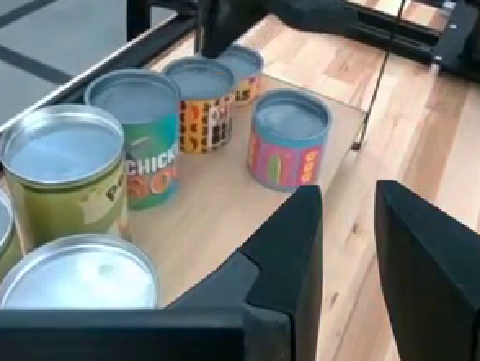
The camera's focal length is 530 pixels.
> What is the direct line distance between the silver-topped can near (61, 146) and the bluish can near (289, 115), in mm? Digits only.
183
> I need the width of the bluish can near (289, 115). In mm, please. Digits only.
58
> Distance from camera: which is greater, the silver-topped can near (61, 146) or the bluish can near (289, 115)?
bluish can
> What would the bluish can near (289, 115) measure tip to tip, in mm? Digits only.
84
